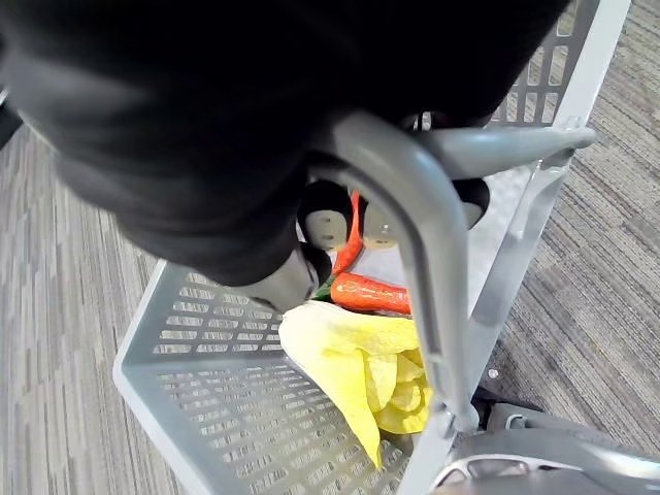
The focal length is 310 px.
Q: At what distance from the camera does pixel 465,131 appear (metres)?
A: It's about 0.065 m away.
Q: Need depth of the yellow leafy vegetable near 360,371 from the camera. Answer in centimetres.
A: 30.7 cm from the camera.
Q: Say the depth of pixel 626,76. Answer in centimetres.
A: The camera is 44.6 cm from pixel 626,76.
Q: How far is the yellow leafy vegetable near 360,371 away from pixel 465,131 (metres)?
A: Just about 0.279 m.
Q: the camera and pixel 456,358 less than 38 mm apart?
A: no
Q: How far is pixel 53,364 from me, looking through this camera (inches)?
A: 33.3 in or so.
